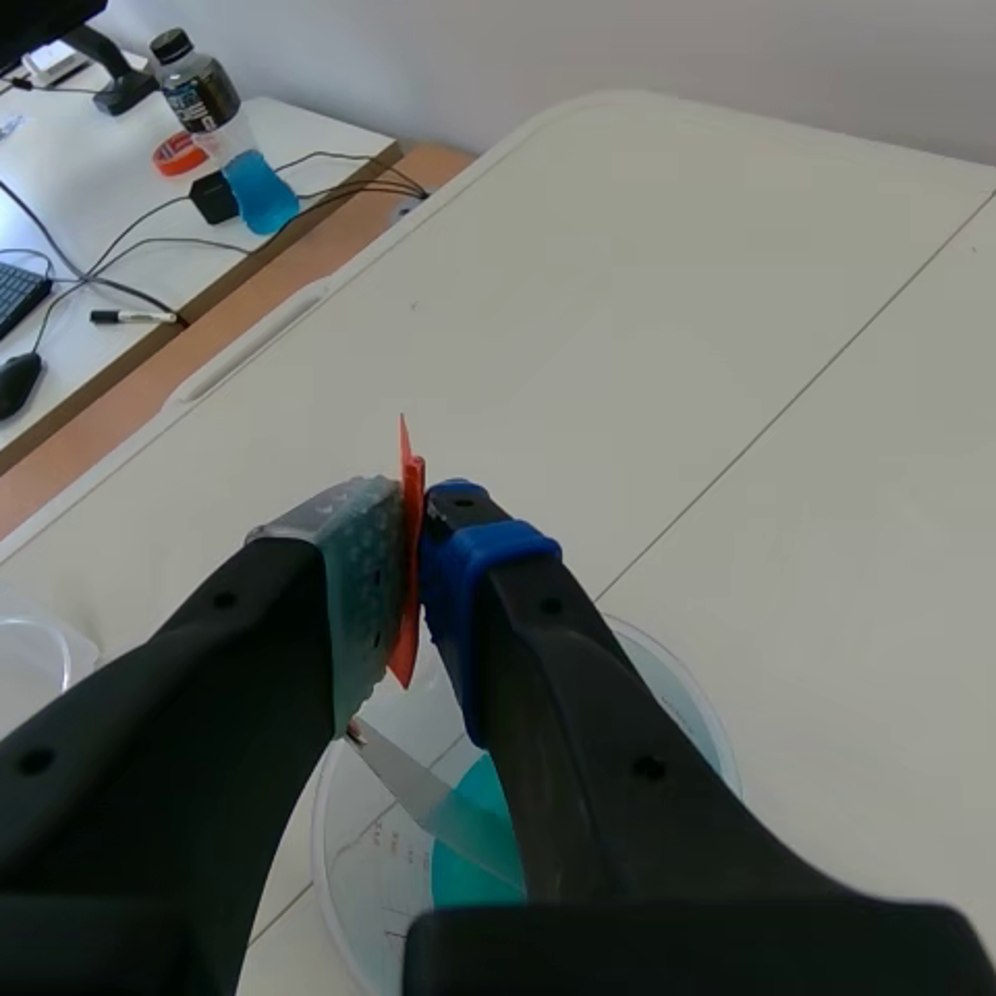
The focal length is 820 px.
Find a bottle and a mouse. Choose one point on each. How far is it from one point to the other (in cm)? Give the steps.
Bottle: at (196, 84), depth ≈ 81.9 cm
Mouse: at (3, 395), depth ≈ 89.0 cm
Gap in the image plane ≈ 39.1 cm
Depth gap = 89.0 − 81.9 = 7.1 cm
Straight-line distance = √(gap in the image plane² + depth gap²) = √(39.1² + 7.1²) = 39.7 cm
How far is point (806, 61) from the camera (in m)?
0.543
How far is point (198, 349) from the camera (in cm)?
87.2
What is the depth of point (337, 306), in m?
0.449
